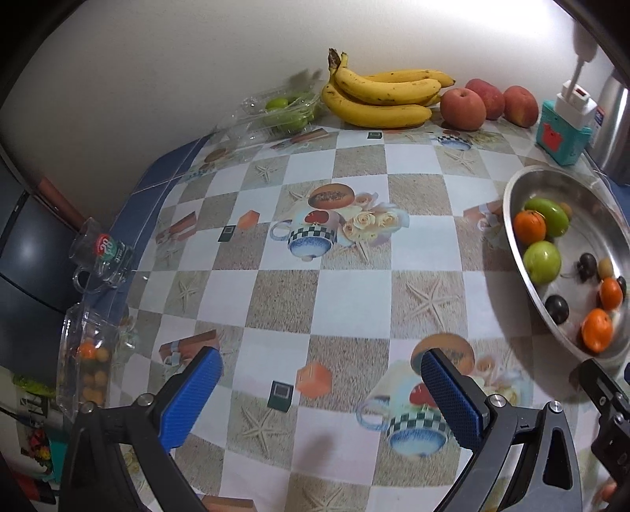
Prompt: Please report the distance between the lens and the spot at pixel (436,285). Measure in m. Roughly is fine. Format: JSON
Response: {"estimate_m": 0.19}

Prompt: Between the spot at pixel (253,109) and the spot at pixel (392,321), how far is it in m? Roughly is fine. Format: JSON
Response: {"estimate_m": 0.48}

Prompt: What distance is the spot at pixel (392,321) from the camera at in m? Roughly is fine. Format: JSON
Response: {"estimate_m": 0.19}

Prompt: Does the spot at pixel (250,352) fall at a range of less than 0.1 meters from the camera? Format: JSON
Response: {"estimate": false}

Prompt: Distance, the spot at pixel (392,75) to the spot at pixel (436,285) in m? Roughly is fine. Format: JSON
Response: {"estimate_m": 0.34}

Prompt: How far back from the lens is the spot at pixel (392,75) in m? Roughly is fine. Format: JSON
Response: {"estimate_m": 0.27}

